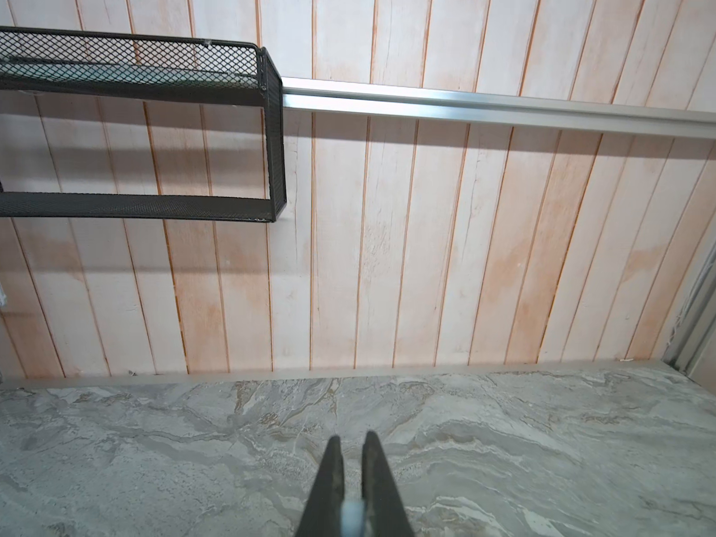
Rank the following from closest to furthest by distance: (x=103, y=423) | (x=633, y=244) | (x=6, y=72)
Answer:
1. (x=6, y=72)
2. (x=103, y=423)
3. (x=633, y=244)

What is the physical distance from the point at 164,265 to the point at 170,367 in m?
0.160

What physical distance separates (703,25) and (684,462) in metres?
0.514

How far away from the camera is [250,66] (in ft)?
0.827

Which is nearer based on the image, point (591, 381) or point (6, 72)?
point (6, 72)

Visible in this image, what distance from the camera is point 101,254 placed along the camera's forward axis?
40.7 cm

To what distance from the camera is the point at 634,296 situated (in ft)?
1.730

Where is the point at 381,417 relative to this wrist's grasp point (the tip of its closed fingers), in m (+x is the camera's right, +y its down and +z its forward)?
(0.033, 0.135, 0.306)

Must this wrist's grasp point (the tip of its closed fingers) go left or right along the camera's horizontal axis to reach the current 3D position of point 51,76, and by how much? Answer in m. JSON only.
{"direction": "left", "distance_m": 0.238}

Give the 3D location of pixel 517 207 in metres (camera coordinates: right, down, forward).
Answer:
(0.235, -0.083, 0.453)

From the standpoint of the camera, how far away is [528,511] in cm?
30.6

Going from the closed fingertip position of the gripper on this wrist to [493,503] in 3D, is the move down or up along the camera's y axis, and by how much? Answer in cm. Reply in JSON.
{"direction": "down", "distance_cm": 17.7}

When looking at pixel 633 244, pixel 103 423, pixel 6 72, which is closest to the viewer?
pixel 6 72

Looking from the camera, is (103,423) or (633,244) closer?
(103,423)

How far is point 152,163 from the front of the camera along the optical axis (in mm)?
382

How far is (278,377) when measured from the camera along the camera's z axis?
458 millimetres

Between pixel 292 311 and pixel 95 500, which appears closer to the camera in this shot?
pixel 95 500

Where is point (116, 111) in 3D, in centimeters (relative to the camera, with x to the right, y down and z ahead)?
(-29.1, -17.7, 36.0)

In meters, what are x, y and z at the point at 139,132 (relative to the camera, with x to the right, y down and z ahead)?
(-0.270, -0.157, 0.369)

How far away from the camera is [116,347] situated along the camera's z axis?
1.476ft

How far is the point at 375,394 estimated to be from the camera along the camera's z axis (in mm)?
436

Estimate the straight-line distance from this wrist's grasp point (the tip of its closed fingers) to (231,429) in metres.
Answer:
0.347

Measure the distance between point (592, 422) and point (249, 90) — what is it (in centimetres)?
56.0

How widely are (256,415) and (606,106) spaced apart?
57.8 cm

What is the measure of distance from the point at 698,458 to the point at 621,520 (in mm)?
173

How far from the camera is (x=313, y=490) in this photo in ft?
0.231

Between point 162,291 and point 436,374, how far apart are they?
0.431 meters
